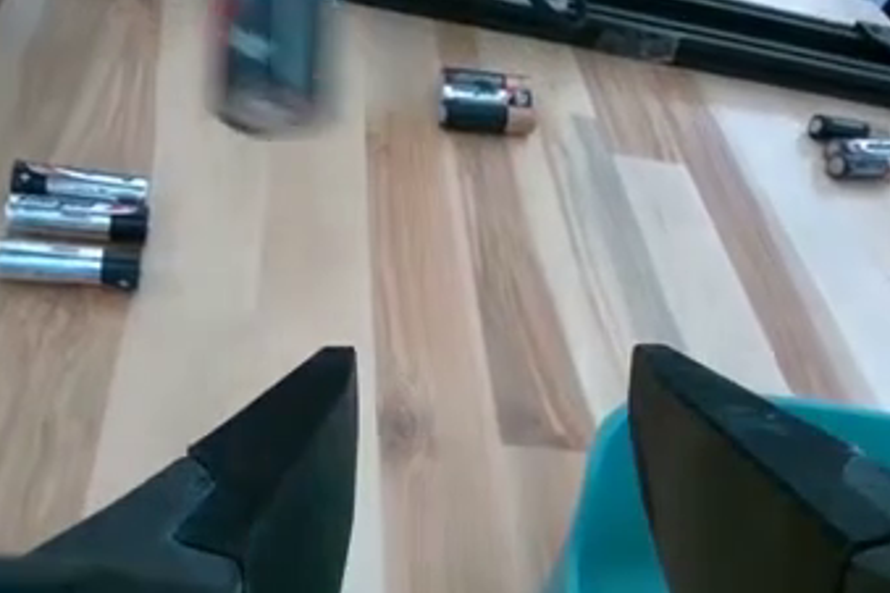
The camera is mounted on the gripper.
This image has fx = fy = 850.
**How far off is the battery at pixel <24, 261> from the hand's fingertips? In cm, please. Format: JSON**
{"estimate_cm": 22.8}

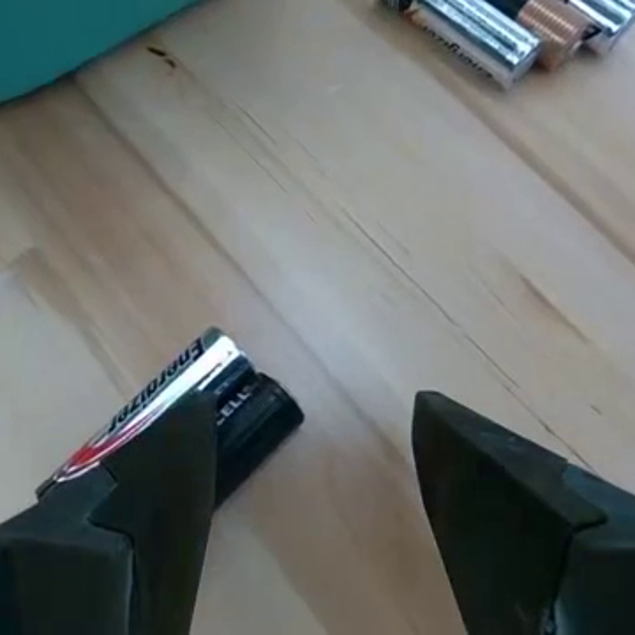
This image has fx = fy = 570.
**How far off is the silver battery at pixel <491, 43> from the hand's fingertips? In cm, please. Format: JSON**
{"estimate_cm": 11.2}

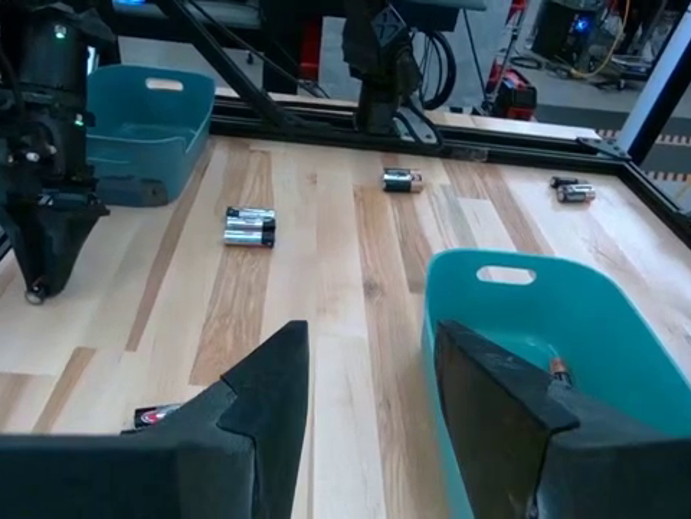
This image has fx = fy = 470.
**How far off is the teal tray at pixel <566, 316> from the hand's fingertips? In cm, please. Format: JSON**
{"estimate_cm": 32.4}

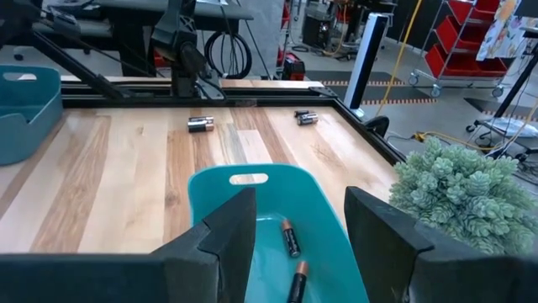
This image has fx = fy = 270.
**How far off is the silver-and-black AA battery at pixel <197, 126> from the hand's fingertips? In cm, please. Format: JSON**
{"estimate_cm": 44.4}

